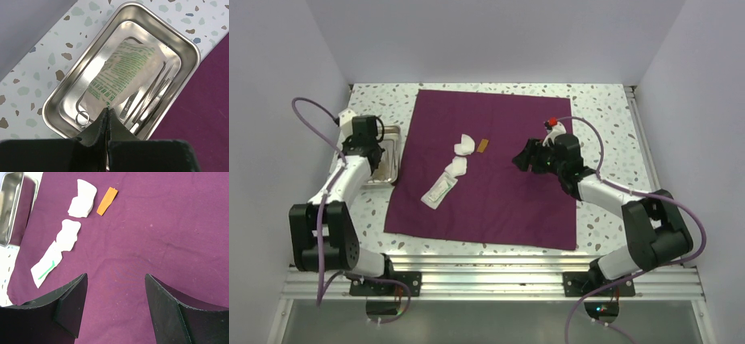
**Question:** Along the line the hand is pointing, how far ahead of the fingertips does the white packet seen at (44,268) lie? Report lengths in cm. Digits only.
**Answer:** 13.1

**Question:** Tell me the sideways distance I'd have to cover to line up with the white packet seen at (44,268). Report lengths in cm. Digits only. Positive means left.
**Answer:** 18.6

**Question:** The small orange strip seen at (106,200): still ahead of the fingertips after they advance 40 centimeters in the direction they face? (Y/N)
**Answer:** N

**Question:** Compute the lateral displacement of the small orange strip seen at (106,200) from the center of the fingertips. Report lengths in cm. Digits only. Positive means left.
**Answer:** 2.0

